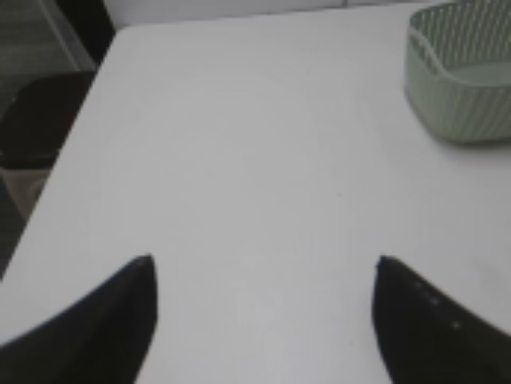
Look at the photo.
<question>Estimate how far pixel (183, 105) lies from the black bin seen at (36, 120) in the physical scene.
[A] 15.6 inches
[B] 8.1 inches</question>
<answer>A</answer>
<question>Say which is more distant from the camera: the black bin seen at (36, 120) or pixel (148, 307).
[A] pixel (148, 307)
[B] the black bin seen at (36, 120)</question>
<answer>B</answer>
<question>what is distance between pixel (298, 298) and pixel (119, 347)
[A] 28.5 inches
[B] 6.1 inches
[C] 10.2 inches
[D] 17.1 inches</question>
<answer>C</answer>
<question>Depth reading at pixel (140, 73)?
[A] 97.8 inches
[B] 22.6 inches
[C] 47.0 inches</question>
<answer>B</answer>
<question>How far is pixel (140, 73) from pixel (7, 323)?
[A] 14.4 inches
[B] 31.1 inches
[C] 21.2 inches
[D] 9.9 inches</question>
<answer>A</answer>
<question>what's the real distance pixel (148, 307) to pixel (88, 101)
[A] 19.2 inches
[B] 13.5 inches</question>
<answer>A</answer>
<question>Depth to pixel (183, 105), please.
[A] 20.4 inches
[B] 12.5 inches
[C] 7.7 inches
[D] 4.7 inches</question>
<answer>A</answer>
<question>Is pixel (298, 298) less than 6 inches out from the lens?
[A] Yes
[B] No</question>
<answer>B</answer>
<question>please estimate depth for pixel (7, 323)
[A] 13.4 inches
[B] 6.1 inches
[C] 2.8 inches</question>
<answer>A</answer>
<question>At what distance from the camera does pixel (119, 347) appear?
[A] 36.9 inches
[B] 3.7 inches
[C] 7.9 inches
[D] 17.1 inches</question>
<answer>B</answer>
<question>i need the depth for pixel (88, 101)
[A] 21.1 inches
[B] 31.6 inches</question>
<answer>A</answer>
